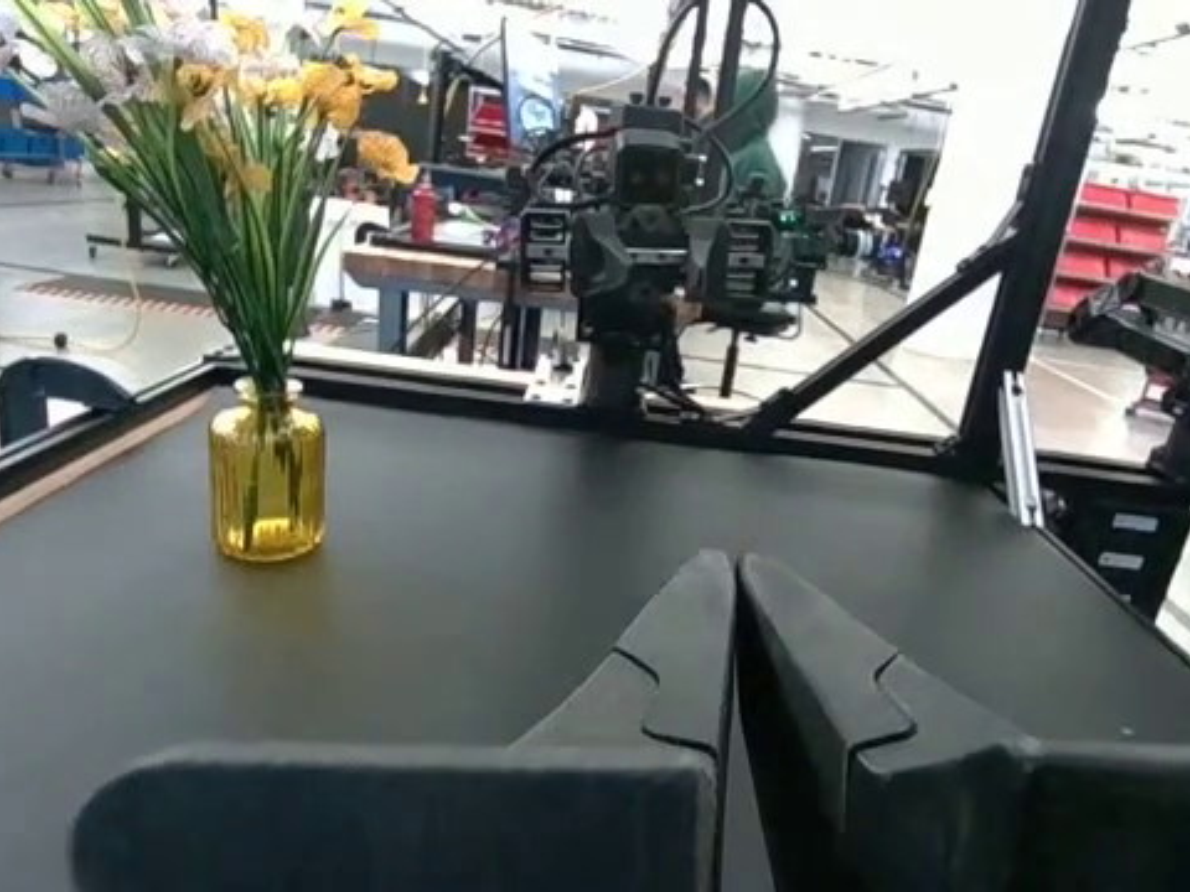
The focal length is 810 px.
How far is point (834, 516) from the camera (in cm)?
64.7
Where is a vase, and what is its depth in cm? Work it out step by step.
Position in the image: (266, 432)
Edge pixels: (266, 392), (266, 561)
Apparent size = 561 − 392 = 169 px
True size ≈ 10.0 cm
Depth = focal length × true size ÷ apparent size = 810 × 10.0 ÷ 169 = 47.9 cm
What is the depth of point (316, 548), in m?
0.493
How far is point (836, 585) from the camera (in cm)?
53.6
